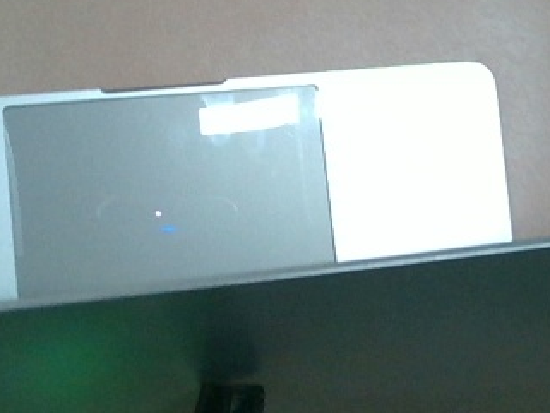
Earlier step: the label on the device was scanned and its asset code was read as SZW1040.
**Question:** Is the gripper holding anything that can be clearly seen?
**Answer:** Nothing clearly visible

**Question:** closer to camera: pixel (218,52) or pixel (17,338)?
**Answer:** pixel (17,338)

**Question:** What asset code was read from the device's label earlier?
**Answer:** SZW1040

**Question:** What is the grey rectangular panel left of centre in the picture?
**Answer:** A laptop trackpad

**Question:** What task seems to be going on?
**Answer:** Possibly opening or closing a laptop

**Question:** Which lies at a shorter distance from the camera: the dark lid at (441,336) or the trackpad at (168,192)?
**Answer:** the dark lid

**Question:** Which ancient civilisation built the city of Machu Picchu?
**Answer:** The Inca

